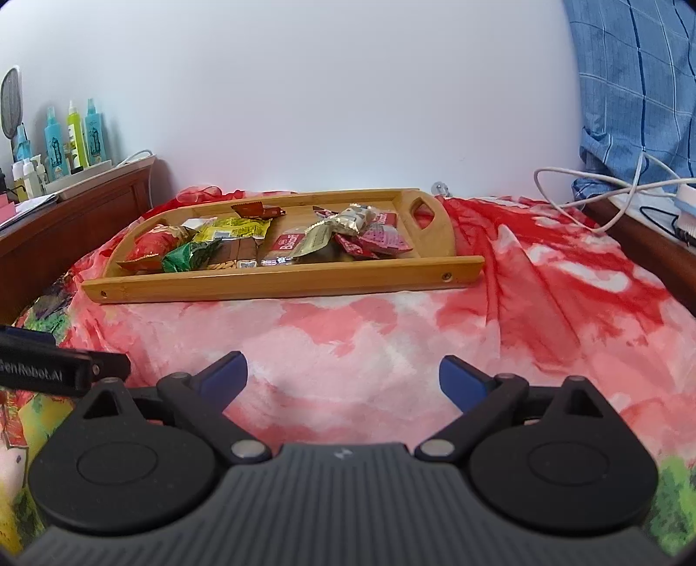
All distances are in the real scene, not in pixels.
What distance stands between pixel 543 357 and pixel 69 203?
2.215 ft

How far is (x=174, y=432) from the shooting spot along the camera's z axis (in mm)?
56

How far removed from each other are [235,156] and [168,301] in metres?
0.49

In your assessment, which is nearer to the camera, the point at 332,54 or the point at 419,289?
the point at 419,289

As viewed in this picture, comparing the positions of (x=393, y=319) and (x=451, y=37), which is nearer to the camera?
(x=393, y=319)

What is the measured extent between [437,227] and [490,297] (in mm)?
94

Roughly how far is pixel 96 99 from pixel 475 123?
96.9 cm

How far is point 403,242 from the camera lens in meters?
0.28

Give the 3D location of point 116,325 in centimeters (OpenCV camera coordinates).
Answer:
(-20.2, 4.3, 23.5)

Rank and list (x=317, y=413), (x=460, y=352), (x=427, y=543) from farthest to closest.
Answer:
(x=460, y=352) > (x=317, y=413) > (x=427, y=543)

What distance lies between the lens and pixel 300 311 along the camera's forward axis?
0.24m

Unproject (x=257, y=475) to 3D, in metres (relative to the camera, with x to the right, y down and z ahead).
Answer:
(-0.015, 0.035, 0.048)

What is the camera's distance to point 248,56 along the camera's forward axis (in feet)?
1.77

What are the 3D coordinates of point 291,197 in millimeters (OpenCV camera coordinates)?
(-78, -117, 465)

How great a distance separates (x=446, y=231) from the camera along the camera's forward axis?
279 mm

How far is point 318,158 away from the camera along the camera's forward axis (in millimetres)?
632

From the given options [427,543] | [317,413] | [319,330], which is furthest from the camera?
[319,330]

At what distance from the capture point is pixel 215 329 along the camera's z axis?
22.8 centimetres

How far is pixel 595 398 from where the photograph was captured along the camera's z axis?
6.3cm

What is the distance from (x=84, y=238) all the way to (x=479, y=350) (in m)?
0.64

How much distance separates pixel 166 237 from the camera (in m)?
0.30

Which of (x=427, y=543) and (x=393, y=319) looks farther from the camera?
(x=393, y=319)

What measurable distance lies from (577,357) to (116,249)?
1.428 feet
